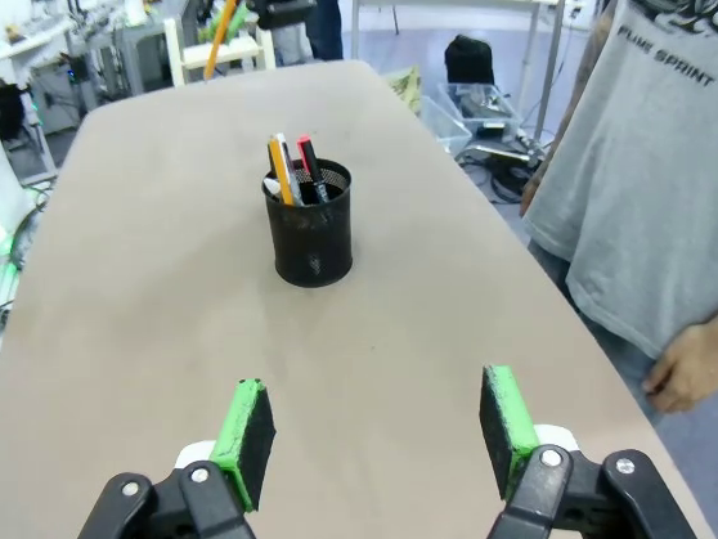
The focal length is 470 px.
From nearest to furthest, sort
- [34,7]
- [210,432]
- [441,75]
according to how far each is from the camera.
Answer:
[210,432] → [34,7] → [441,75]

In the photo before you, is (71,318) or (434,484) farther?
(71,318)

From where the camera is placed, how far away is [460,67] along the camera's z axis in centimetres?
267.3

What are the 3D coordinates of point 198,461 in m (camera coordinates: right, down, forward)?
(-0.037, 0.043, 0.096)

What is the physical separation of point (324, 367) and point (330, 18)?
2.407 meters

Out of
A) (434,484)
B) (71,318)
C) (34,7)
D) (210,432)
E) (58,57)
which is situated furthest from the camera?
(58,57)

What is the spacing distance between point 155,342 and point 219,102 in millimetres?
539

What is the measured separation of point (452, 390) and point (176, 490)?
303 mm

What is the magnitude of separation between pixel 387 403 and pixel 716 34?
0.466m

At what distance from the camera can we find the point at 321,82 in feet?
2.738

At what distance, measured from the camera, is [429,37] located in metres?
3.772

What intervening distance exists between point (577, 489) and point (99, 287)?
19.50 inches

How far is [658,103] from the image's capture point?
405mm

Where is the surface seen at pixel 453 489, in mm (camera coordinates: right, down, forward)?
(68, 158, 305)

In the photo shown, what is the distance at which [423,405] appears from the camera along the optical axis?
0.358 meters

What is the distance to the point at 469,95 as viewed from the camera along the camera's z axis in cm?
254.5

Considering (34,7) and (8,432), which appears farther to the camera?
(34,7)

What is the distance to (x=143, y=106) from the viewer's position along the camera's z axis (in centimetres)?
80.2

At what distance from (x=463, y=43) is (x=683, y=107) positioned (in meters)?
2.496

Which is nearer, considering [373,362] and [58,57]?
[373,362]

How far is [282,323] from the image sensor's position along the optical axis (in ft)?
1.375

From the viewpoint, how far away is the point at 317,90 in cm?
80.5

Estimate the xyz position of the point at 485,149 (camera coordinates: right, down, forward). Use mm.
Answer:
(616, -588, 2178)
